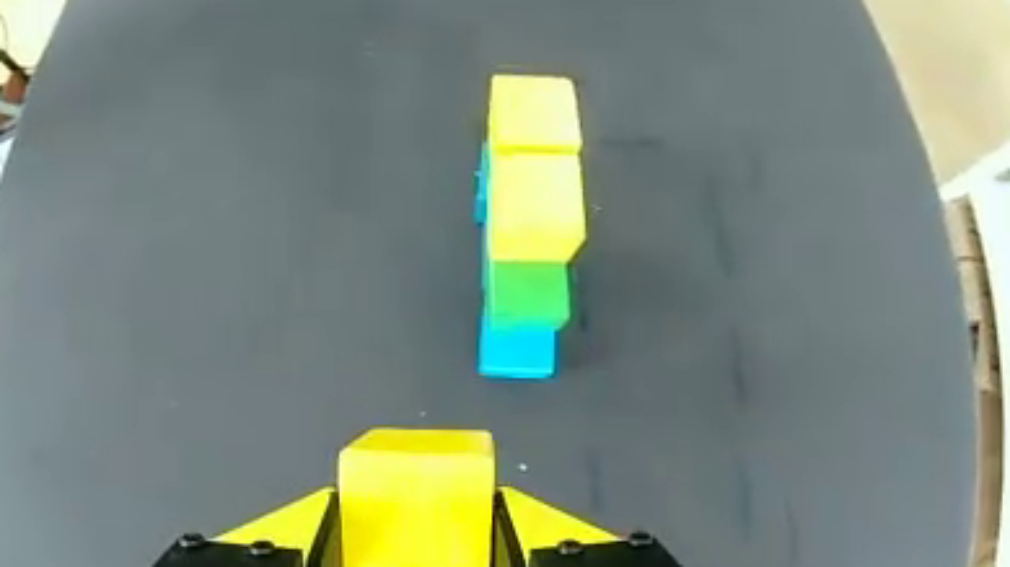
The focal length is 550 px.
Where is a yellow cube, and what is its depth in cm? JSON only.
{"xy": [532, 107], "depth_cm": 18.5}
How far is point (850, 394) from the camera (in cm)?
23.7
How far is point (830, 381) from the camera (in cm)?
24.0
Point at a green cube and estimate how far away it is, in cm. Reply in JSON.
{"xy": [527, 291], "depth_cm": 19.8}
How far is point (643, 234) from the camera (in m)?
0.264
